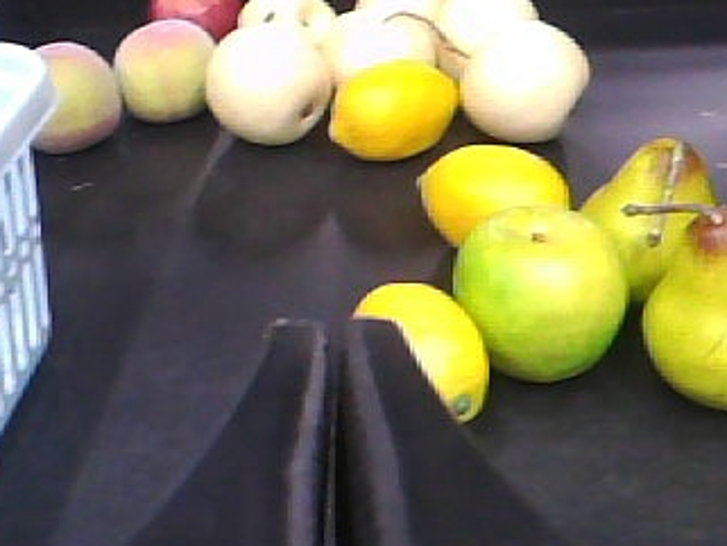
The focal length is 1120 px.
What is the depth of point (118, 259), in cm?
65.9
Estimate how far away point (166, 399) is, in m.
0.540
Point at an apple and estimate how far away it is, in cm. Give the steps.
Position in the image: (540, 282)
Edge pixels: (502, 212), (588, 369)
Apparent span = sqrt((588 - 502)^2 + (369 - 212)^2) = 179 px
Real span ≈ 8.3 cm
Distance from the camera = focal length * real span / apparent span = 1120 * 8.3 / 179 = 51.9 cm
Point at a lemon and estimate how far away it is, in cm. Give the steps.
Position in the image: (445, 338)
Edge pixels: (381, 285), (486, 389)
Apparent span = sqrt((486 - 381)^2 + (389 - 285)^2) = 148 px
Real span ≈ 6.9 cm
Distance from the camera = focal length * real span / apparent span = 1120 * 6.9 / 148 = 52.2 cm
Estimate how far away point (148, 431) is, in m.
0.518
